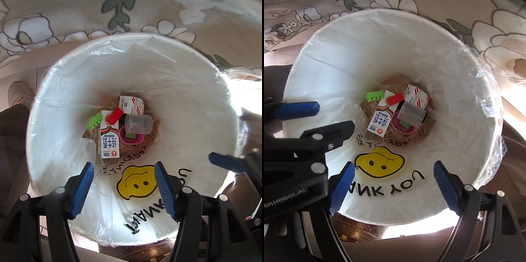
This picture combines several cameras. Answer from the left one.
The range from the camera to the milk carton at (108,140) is 32 cm.
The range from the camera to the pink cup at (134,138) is 35 cm.
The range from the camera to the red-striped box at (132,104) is 31 cm.
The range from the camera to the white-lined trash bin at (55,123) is 11 cm.
